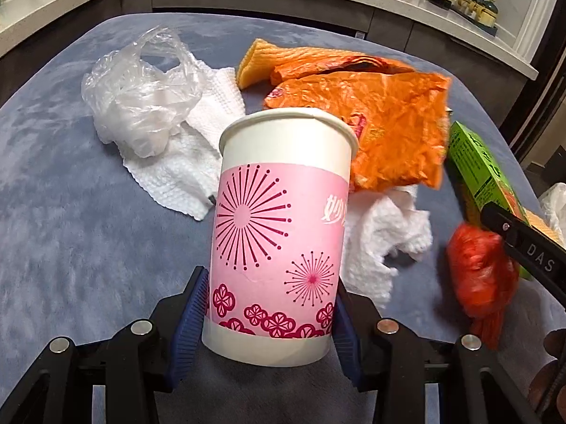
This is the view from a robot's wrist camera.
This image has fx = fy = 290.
Taking max over x of the image's centre point and the orange plastic bag at pixel x=397, y=117, which would be picked, the centre or the object?
Answer:
the object
To get the orange plastic bag at pixel x=397, y=117 out of the picture by the longest sideways route, do I slide it right or left?
Answer:
left
